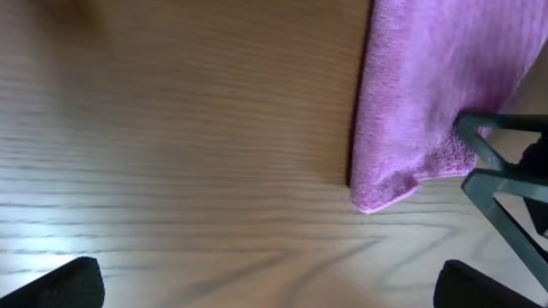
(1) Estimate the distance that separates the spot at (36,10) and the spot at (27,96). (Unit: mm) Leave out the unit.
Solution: 34
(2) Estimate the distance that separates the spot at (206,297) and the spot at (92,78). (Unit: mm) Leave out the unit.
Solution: 144
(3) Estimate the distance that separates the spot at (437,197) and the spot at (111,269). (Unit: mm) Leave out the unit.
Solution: 255
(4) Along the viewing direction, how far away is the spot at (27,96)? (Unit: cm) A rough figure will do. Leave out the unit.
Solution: 14
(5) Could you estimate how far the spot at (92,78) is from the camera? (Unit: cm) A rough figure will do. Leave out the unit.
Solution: 15
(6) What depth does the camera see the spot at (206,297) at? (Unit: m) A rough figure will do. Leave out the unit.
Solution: 0.22
